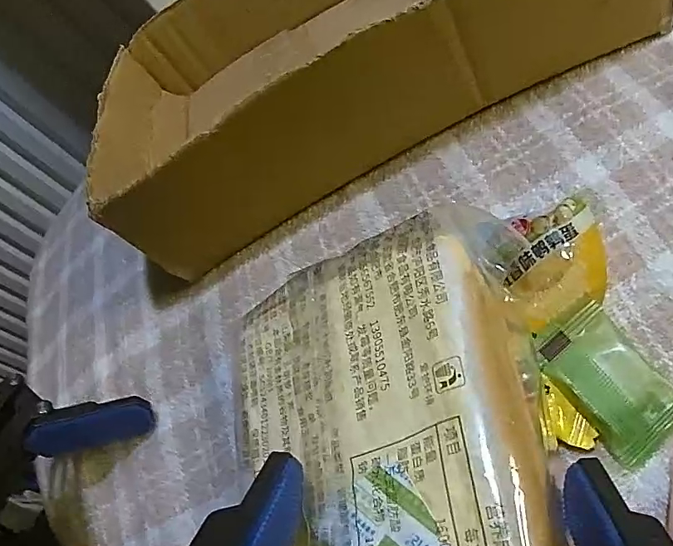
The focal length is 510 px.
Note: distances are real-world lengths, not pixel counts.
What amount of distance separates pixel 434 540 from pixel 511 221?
9.7cm

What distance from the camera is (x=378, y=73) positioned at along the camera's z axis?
161 mm

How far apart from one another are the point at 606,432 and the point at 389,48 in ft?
0.433

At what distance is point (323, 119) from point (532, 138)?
0.248 ft

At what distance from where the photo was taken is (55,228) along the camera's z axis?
0.359 m

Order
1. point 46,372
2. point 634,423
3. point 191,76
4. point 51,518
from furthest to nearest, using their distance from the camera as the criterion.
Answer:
point 191,76
point 46,372
point 51,518
point 634,423

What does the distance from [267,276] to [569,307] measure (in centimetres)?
11.9

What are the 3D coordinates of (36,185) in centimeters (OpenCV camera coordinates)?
(-35.7, -11.1, 52.3)

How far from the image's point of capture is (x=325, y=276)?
0.466ft

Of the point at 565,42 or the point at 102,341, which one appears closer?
the point at 565,42

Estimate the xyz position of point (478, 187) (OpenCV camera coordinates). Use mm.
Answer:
(49, -31, 175)

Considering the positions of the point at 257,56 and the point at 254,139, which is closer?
the point at 254,139

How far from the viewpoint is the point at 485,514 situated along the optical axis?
91 millimetres

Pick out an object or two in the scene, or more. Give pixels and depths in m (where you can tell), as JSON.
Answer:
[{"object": "clear-wrapped bread pack", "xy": [401, 441]}, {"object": "green packet", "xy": [617, 392], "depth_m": 0.115}, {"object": "yellow jelly cup", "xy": [551, 275], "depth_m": 0.131}]

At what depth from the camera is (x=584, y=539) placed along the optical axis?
0.269ft

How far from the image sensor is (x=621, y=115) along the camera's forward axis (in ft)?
0.523

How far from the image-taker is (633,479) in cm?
10.9

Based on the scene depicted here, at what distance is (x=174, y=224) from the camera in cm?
19.1
